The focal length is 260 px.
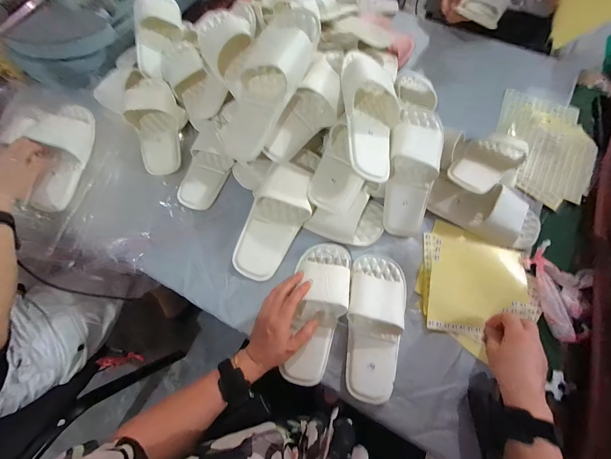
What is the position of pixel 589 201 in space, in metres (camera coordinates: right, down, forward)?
(0.560, -0.055, 0.520)

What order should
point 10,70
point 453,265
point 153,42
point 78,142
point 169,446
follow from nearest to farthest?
point 169,446, point 453,265, point 78,142, point 153,42, point 10,70

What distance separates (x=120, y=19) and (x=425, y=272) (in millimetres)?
957

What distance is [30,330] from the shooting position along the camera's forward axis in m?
0.58

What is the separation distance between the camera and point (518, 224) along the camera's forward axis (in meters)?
0.50

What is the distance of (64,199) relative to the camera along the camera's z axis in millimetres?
545

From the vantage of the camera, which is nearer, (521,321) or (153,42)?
(521,321)

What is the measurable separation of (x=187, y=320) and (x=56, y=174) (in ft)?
2.46

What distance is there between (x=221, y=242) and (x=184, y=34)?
0.56m

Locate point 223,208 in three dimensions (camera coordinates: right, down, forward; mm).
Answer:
(-169, -43, 543)

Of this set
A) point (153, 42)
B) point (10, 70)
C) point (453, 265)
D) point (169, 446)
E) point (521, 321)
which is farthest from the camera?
point (10, 70)

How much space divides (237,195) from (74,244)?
326 millimetres

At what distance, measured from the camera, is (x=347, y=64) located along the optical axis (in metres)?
0.47

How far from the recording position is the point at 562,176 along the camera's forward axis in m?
0.56

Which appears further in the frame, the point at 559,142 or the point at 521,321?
the point at 559,142

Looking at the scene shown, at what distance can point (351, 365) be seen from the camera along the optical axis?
42.8 centimetres

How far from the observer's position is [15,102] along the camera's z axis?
24.18 inches

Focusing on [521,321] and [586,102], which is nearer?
[521,321]

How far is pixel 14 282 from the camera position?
44.5 cm

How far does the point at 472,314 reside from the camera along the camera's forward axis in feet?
1.53

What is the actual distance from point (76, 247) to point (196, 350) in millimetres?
711

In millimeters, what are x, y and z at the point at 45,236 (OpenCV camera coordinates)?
(-554, 15, 562)

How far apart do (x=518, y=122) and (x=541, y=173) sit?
14.3 cm
